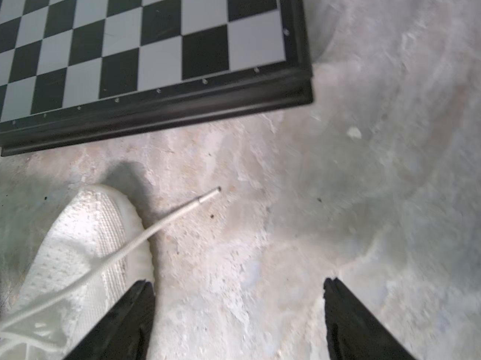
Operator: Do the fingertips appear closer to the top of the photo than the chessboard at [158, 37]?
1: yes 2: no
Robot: 2: no
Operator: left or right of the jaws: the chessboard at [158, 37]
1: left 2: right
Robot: 1: left
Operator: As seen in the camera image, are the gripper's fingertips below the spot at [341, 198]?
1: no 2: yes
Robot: 2: yes
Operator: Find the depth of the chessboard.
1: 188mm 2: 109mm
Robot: 1: 188mm
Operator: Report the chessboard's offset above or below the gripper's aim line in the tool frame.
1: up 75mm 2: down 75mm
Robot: 1: up 75mm
